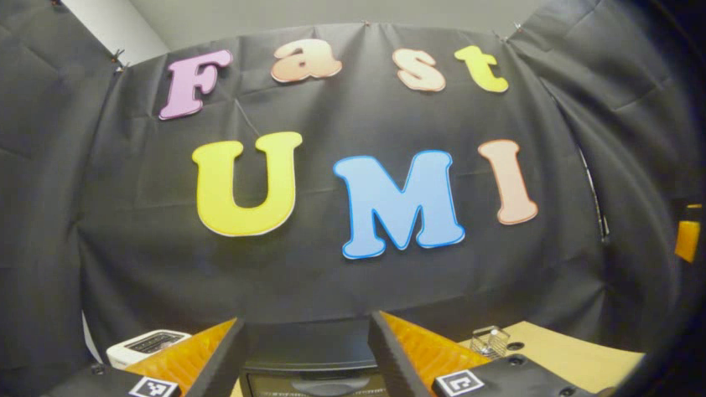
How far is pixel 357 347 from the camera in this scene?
635 mm

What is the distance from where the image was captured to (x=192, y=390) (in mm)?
57

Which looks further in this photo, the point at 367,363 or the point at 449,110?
the point at 449,110

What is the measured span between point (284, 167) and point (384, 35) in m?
0.85

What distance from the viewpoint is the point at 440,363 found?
8.7 centimetres

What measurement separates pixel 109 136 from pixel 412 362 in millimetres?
1224

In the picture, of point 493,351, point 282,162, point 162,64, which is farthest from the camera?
point 162,64

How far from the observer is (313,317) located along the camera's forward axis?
2.137ft

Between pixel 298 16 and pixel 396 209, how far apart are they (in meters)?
2.13

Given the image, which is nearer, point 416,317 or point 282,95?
point 416,317

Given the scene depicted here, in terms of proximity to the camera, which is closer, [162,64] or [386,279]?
[386,279]

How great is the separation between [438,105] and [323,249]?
0.69m

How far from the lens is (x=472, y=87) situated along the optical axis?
3.091 ft

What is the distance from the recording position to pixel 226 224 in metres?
0.68

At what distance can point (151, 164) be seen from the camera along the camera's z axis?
721 mm

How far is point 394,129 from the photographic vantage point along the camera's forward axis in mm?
841

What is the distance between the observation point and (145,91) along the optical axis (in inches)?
32.42

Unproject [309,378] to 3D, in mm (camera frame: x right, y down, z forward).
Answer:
(-49, 319, 325)

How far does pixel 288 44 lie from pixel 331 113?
47.4cm

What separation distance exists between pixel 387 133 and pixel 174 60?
1059 millimetres

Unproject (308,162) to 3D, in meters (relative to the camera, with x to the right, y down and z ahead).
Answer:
(-0.131, -0.123, 0.781)

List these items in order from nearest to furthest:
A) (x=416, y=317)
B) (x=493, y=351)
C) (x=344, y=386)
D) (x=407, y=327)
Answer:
(x=407, y=327)
(x=344, y=386)
(x=493, y=351)
(x=416, y=317)

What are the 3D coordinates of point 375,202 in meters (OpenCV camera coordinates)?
(0.064, 0.012, 0.756)
